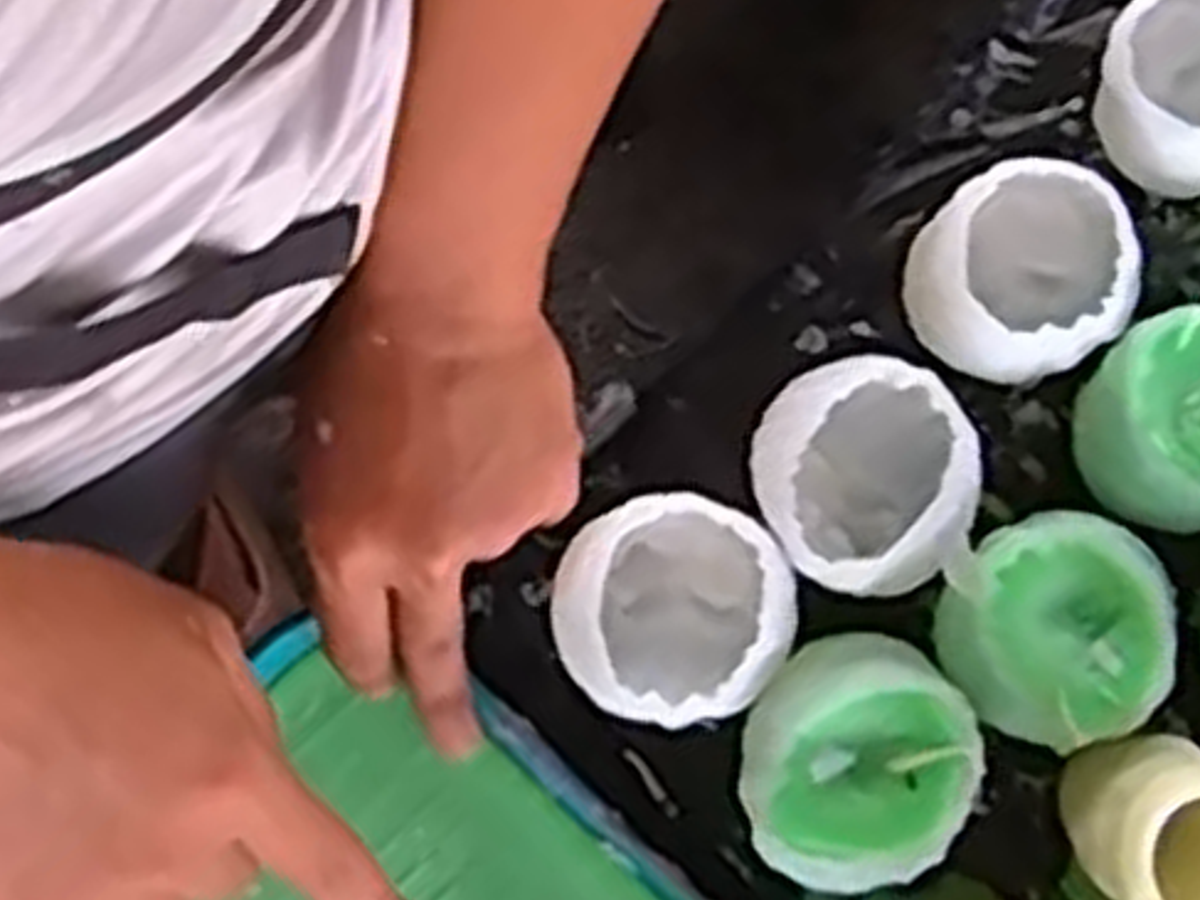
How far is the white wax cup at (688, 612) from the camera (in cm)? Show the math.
Edges: (549, 611), (797, 611)
True size ≈ 8.2 cm
Apparent size = 797 - 549 = 248 px
Focal length ≈ 1760 px
Depth = focal length × true size / apparent size = 1760 × 8.2 / 248 = 58.2 cm
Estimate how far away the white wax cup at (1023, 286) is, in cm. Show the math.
Edges: (901, 273), (1142, 273)
True size ≈ 8.4 cm
Apparent size = 1142 - 901 = 241 px
Depth = focal length × true size / apparent size = 1760 × 8.4 / 241 = 61.3 cm
